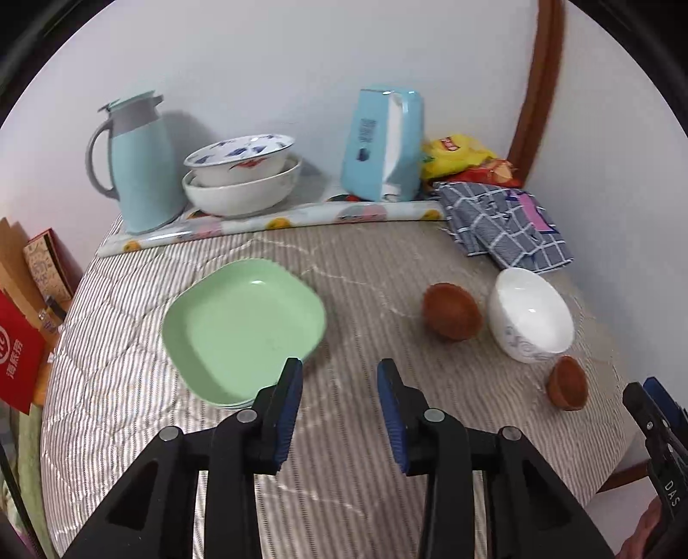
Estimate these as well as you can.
blue kettle visible? True or false?
=> true
Where in the image do you see a thermos jug, and how far from the camera (in metres)?
=> [138, 168], 0.282 meters
Give a pixel on the green plate, and its distance along the optical axis in metres.
=> [245, 327], 0.250 meters
